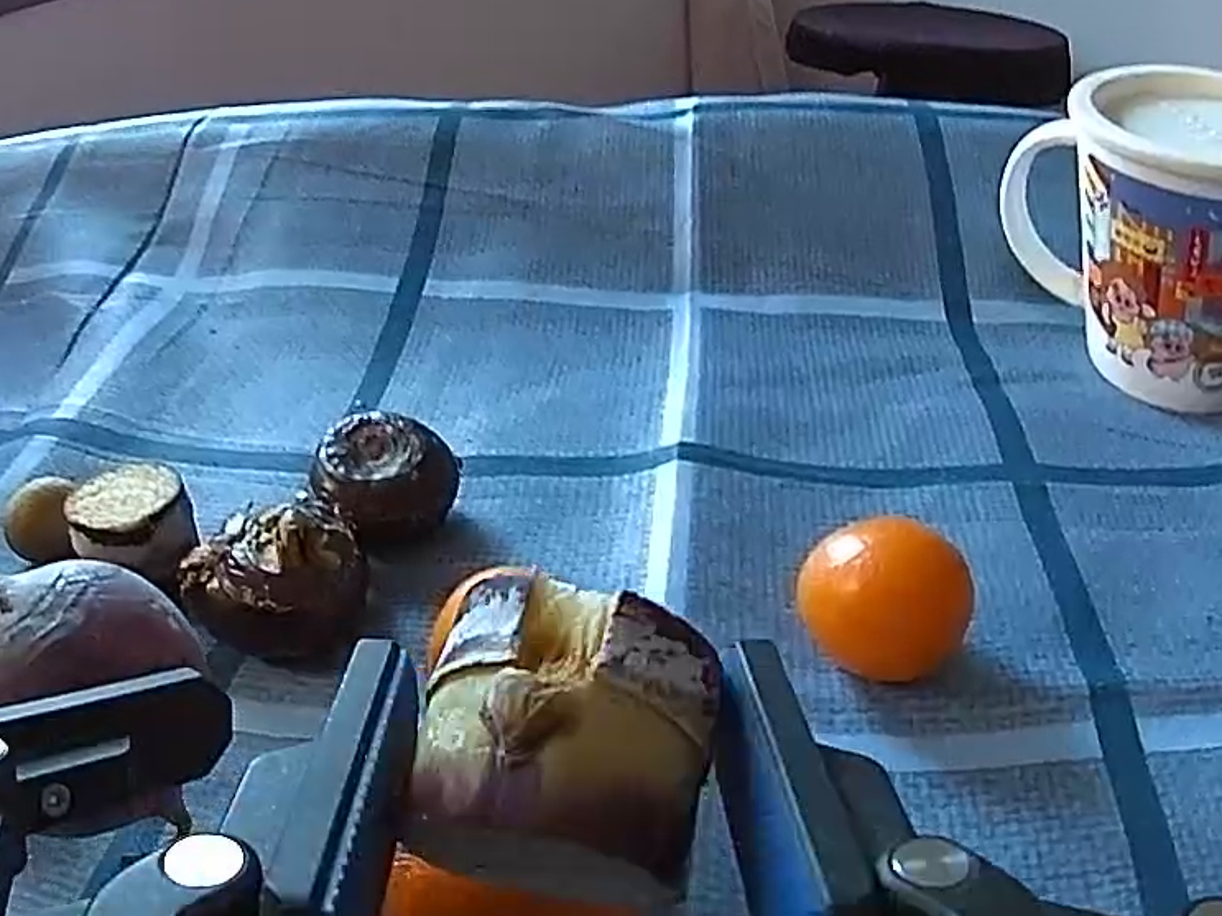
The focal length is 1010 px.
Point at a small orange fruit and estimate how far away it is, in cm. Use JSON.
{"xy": [887, 591], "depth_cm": 19.9}
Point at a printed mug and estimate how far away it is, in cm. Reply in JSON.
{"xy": [1198, 166], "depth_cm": 24.4}
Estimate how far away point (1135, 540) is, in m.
0.242
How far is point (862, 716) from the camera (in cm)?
20.2
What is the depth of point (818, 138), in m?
0.395
